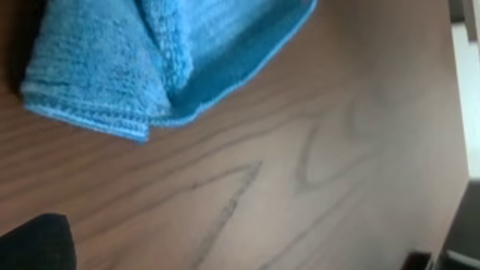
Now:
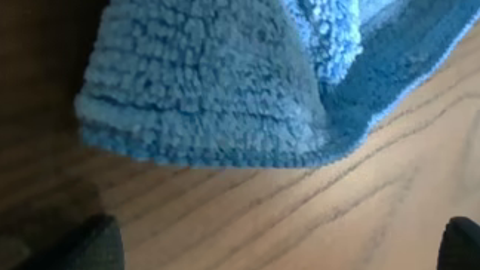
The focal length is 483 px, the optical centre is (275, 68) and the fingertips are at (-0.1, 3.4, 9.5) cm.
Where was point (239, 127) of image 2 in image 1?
[109, 96]
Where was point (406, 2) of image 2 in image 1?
[235, 42]
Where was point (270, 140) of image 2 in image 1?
[128, 105]
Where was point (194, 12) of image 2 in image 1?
[83, 37]
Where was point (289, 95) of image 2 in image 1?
[139, 83]
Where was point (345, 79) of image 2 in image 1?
[186, 86]
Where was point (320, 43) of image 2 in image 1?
[168, 64]
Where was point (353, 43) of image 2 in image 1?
[187, 63]
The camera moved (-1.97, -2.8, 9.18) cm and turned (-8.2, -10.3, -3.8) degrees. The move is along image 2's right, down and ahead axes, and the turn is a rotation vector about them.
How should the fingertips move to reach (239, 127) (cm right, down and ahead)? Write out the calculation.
Match in image 1: (109, 96)
Lens distortion: small
With the camera's turn undone = (109, 96) rotated by (8.2, 10.3, 3.8) degrees = (202, 19)
Parallax in y = 19 − 127 = -108 px
Pixels from centre = 19 − 68 = -49 px
Depth = (focal length × move down − pixels from centre × move ahead) ÷ parallax = (483 × (-2.8) − (-49) × 9.18) ÷ (-108) = (-1352.4 − (-449.82)) ÷ (-108) = -902.58 ÷ (-108) = 8.4 cm
Right of the camera = (x − centre x) × depth ÷ focal length = (239 − 275) × 8.4 ÷ 483 = -0.6 cm
Down from the camera = (y − centre y) × depth ÷ focal length = (127 − 68) × 8.4 ÷ 483 = 1.0 cm
From the fingertips = (right, down, depth) − fingertips = (-0.6, 1.0, 8.4) − (-0.1, 3.4, 9.5) = (-0.5, -2.4, -1.1) cm
Would closing now pinch that exact spot? no
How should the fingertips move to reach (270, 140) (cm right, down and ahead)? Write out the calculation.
Match in image 1: (128, 105)
Lens distortion: small
With the camera's turn undone = (128, 105) rotated by (8.2, 10.3, 3.8) degrees = (219, 29)
Parallax in y = 29 − 140 = -111 px
Pixels from centre = 29 − 68 = -39 px
Depth = (focal length × move down − pixels from centre × move ahead) ÷ parallax = (483 × (-2.8) − (-39) × 9.18) ÷ (-111) = (-1352.4 − (-358.02)) ÷ (-111) = -994.38 ÷ (-111) = 9.0 cm
Right of the camera = (x − centre x) × depth ÷ focal length = (270 − 275) × 9.0 ÷ 483 = -0.1 cm
Down from the camera = (y − centre y) × depth ÷ focal length = (140 − 68) × 9.0 ÷ 483 = 1.3 cm
From the fingertips = (right, down, depth) − fingertips = (-0.1, 1.3, 9.0) − (-0.1, 3.4, 9.5) = (0.0, -2.1, -0.5) cm
Would closing now pinch that exact spot? no
